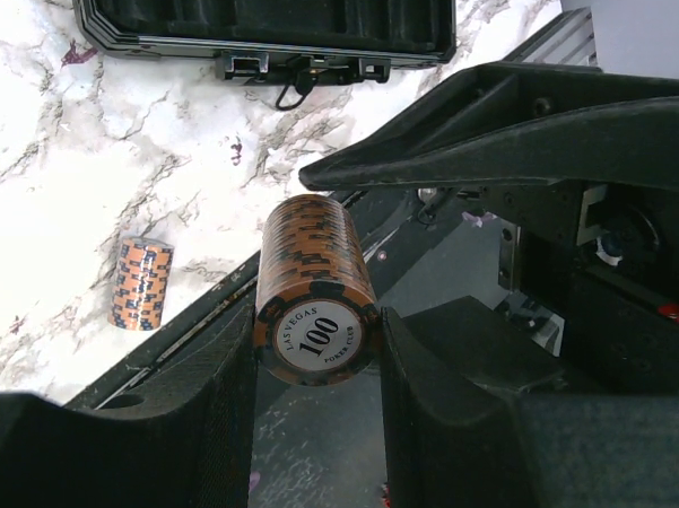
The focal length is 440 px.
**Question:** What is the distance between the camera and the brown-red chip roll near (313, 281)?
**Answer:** about 0.126 m

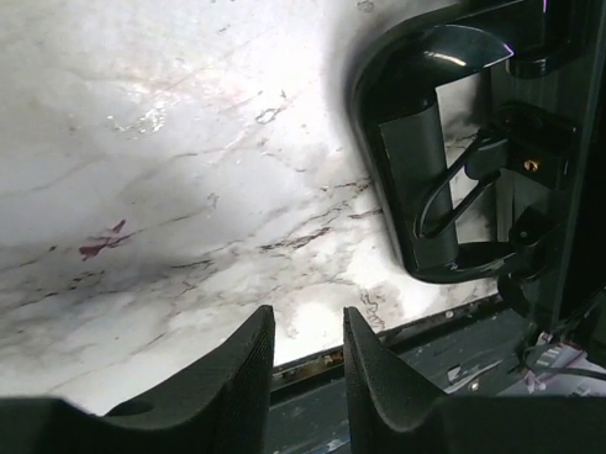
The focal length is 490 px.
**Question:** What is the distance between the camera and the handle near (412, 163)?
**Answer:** about 0.167 m

